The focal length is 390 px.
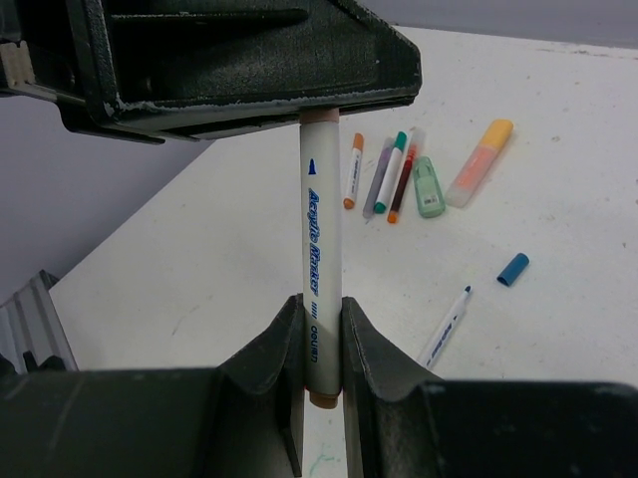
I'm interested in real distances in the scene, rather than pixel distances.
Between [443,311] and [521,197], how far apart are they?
14.2 centimetres

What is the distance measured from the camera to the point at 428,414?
0.035 meters

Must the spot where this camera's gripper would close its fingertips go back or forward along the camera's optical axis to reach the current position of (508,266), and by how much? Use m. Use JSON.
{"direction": "forward", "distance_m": 0.190}

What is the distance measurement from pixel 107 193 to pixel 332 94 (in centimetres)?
63.0

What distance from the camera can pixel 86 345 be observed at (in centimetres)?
48.8

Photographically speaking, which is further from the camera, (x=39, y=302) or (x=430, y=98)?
(x=39, y=302)

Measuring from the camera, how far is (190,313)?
1.488 feet

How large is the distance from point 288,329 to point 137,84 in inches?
2.99

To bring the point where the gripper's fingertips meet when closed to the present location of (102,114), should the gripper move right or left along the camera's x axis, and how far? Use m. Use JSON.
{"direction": "left", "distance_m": 0.053}

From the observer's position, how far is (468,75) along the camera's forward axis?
0.520m

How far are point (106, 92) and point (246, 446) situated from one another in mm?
86

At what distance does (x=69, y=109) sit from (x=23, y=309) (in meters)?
0.623

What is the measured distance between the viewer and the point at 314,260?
12.1cm

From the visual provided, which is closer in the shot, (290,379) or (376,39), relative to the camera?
(290,379)

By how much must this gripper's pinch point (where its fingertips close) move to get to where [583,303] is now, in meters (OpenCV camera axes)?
(0.204, 0.028, 0.157)

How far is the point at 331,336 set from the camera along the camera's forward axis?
4.88 inches

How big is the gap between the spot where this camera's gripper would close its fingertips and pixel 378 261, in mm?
257

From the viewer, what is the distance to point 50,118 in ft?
1.735

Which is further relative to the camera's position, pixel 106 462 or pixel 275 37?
pixel 275 37

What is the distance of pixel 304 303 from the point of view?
0.125 metres

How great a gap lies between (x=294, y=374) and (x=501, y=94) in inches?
19.56

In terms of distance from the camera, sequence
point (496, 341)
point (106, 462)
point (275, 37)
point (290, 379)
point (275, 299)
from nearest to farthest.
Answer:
point (106, 462) < point (290, 379) < point (275, 37) < point (496, 341) < point (275, 299)

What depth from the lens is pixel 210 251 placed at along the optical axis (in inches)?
19.77

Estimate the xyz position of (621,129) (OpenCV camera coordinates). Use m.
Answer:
(0.294, -0.115, 0.386)

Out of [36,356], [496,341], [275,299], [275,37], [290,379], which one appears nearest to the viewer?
[290,379]

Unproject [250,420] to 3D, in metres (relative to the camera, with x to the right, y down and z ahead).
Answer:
(-0.009, 0.020, 0.044)

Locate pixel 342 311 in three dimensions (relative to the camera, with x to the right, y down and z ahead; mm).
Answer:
(5, 22, 130)
